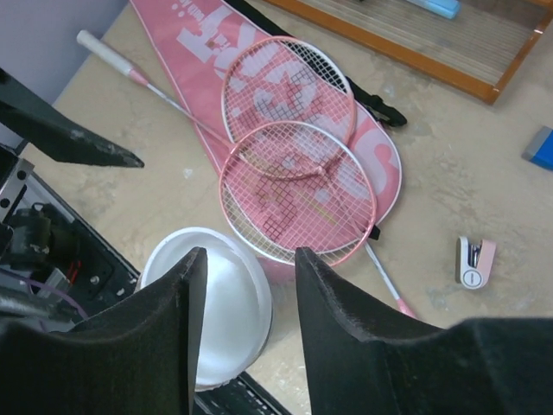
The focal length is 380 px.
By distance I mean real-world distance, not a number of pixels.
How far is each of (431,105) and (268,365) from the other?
0.441 metres

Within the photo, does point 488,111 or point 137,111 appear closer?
point 488,111

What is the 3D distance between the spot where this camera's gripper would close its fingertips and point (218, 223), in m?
0.452

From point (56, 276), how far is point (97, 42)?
441 mm

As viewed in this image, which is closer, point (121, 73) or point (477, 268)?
point (477, 268)

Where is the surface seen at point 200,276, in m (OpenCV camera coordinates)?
(-0.025, 0.022, 0.120)

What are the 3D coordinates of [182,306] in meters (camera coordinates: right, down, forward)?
(-0.023, 0.025, 0.091)

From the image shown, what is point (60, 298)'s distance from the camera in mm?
620

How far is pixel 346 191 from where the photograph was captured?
1.770 ft

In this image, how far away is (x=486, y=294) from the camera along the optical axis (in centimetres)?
49.2

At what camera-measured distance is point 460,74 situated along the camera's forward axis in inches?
20.93

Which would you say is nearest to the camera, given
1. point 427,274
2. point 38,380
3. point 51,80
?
point 38,380

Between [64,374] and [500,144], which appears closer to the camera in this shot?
[64,374]

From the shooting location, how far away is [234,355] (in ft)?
0.526

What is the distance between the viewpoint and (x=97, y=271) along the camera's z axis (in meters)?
0.615

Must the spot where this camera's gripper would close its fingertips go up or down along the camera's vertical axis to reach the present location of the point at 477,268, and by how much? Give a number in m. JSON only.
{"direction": "down", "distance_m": 0.058}

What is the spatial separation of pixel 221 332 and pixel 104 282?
20.62 inches

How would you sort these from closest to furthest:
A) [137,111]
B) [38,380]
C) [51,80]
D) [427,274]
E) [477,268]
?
[38,380], [477,268], [427,274], [137,111], [51,80]

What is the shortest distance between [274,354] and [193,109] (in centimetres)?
41.3

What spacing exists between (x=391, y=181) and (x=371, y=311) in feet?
1.539

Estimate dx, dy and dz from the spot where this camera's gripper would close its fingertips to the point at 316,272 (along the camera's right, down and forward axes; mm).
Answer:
(22, 1, -39)

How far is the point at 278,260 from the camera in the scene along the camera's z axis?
20.63 inches

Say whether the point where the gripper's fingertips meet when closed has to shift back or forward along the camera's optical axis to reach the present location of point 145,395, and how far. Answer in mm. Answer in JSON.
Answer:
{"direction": "back", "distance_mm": 85}

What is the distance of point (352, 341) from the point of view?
0.061 metres

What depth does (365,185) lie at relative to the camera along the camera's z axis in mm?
532

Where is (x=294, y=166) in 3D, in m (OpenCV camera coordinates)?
(0.025, -0.061, 0.563)

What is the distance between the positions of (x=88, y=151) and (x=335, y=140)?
0.400 m
